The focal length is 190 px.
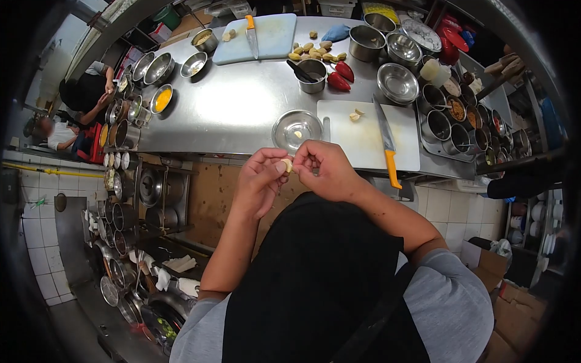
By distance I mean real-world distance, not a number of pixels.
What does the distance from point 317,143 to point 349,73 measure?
1.728 feet

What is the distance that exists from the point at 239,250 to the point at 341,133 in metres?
0.519

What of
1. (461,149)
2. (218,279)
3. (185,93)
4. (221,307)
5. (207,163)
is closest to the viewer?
(221,307)

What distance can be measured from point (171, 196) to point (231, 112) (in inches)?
46.39

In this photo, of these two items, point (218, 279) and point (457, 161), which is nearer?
point (218, 279)

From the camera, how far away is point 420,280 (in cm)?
16.6

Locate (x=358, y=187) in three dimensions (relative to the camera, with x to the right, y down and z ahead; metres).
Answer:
(0.118, 0.011, 0.311)

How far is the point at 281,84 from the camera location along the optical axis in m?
0.694

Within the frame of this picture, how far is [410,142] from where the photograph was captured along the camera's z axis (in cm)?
59.7

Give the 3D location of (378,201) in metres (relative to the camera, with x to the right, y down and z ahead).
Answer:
(0.163, 0.036, 0.321)

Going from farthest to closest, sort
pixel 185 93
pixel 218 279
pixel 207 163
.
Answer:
pixel 207 163 → pixel 185 93 → pixel 218 279

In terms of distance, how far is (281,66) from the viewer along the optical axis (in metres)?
0.698

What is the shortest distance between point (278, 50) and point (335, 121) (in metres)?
0.410

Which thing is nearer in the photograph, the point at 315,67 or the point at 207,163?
the point at 315,67

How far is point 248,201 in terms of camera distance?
314mm

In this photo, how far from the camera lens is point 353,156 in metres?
0.644

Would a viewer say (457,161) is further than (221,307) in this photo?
Yes

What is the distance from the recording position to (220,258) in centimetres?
34.7

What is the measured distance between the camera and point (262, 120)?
2.289 ft

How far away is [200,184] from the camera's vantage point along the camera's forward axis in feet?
5.370

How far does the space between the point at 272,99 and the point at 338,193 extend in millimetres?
551

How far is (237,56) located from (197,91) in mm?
259

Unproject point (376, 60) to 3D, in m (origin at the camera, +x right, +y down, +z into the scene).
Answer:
(0.383, -0.539, 0.646)
